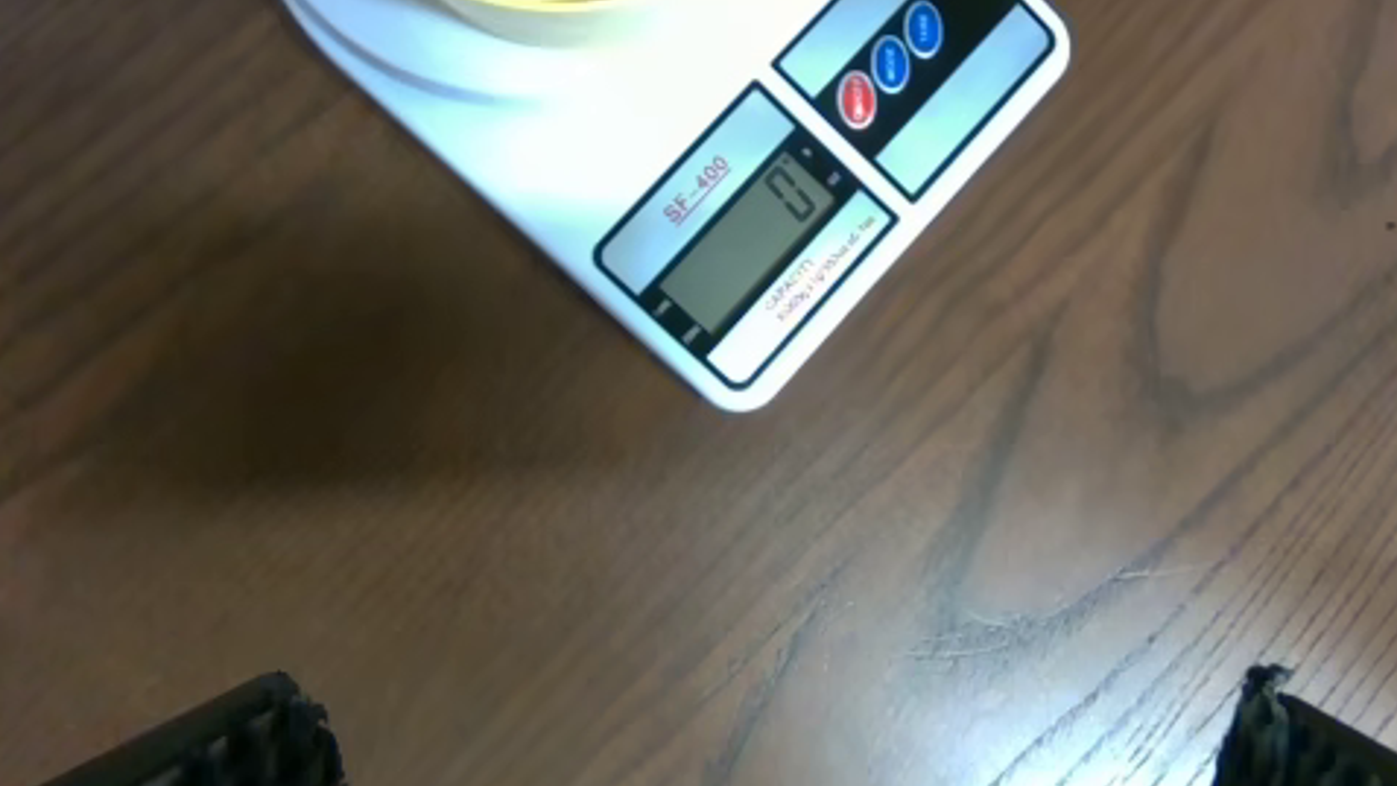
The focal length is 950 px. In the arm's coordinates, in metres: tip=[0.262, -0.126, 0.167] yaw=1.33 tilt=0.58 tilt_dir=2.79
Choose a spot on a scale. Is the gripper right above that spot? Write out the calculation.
Scale: pixel (726, 156)
Spot straight below the gripper: (733, 604)
Gap right in the image ≈ -0.003 m
Gap up in the image ≈ 0.122 m
Image right, in the arm's axes = (cos(yaw), sin(yaw)) = (cos(1.33), sin(1.33)) = (0.238, 0.971)
Image up, in the arm's axes = (-sin(yaw), cos(yaw)) = (-0.971, 0.238)
Move = gap right · image right + gap up · image up = -0.003 · (0.238, 0.971) + 0.122 · (-0.971, 0.238) = (-0.119, 0.026) m
Target = tip + move = (0.262, -0.126) + (-0.119, 0.026) = (0.143, -0.100) m
Distance to move = √((-0.119)² + 0.026²) = 0.122 m
Lined up (within 0.02 m)? 0.122 ≥ 0.02, so no
